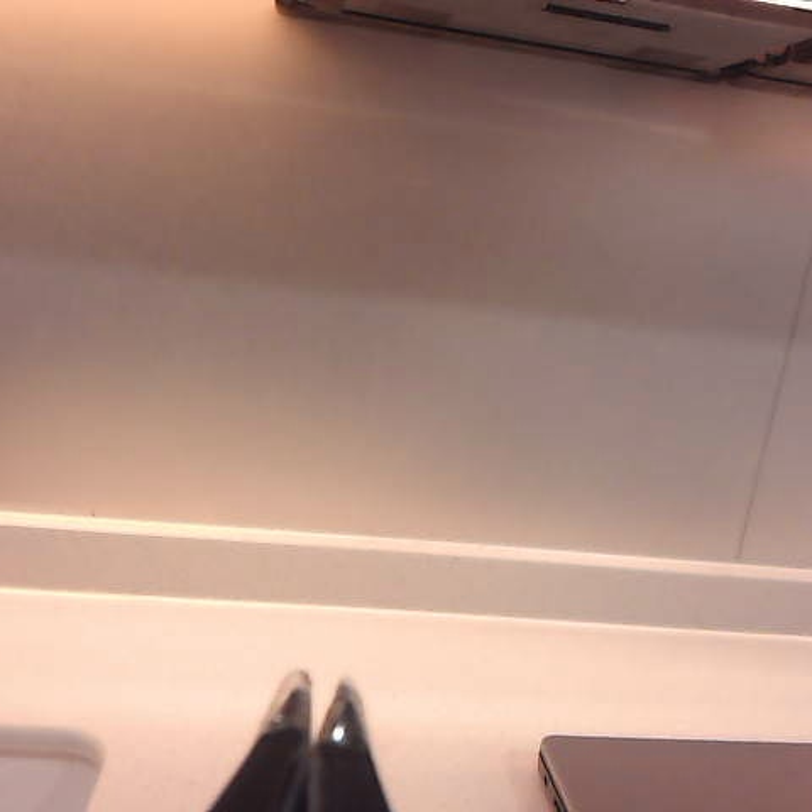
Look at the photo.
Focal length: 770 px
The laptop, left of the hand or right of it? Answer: right
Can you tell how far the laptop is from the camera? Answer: 16.0 inches
